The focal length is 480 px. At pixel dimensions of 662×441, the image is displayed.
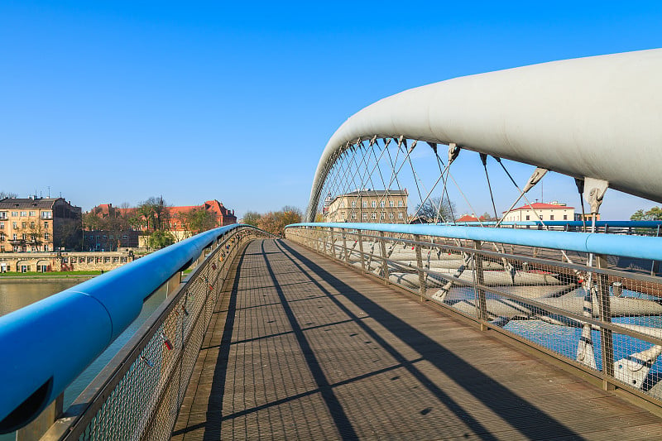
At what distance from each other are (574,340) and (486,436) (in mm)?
1281

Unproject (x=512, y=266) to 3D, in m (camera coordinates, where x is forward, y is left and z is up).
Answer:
(3.79, -1.45, -0.37)

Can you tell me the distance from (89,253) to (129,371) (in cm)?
5416

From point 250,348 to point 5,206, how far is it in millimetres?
74156

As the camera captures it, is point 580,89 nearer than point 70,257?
Yes

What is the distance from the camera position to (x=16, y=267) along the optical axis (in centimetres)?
4653

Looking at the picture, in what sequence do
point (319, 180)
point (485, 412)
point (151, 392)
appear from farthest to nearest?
1. point (319, 180)
2. point (485, 412)
3. point (151, 392)

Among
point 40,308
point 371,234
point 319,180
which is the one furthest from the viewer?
point 319,180

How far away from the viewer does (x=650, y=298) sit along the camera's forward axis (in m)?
2.63

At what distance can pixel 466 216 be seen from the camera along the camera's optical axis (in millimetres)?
31344

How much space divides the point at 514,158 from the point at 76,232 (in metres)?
73.7

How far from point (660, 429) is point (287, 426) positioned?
1.76 m

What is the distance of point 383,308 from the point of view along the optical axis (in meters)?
5.12

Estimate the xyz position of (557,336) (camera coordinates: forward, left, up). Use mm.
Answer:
(3223, -1534, -785)

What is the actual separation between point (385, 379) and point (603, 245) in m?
1.47

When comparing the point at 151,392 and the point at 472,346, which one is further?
the point at 472,346

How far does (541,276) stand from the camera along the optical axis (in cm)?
367

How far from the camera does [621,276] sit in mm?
2531

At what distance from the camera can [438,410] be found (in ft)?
8.14

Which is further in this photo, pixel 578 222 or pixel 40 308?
pixel 578 222

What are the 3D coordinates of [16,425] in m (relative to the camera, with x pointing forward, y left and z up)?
(0.75, 0.49, -0.32)

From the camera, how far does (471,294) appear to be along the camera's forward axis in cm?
432

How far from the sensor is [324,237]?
40.7ft
